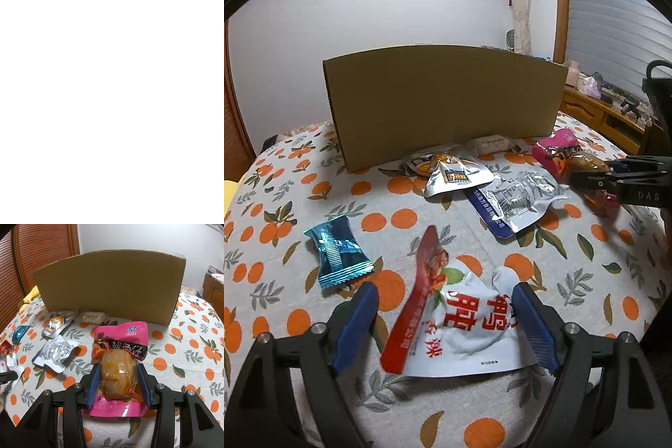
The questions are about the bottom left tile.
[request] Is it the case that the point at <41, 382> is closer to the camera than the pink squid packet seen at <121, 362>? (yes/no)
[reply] no
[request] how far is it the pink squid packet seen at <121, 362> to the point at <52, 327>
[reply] approximately 147 mm
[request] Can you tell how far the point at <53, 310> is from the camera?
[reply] approximately 244 mm
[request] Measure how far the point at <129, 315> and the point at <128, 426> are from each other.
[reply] approximately 170 mm
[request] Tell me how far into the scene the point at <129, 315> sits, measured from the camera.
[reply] approximately 187 mm
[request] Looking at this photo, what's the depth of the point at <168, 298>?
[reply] approximately 136 mm
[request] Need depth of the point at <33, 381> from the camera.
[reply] approximately 119 mm
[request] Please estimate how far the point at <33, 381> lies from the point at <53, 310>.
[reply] approximately 187 mm
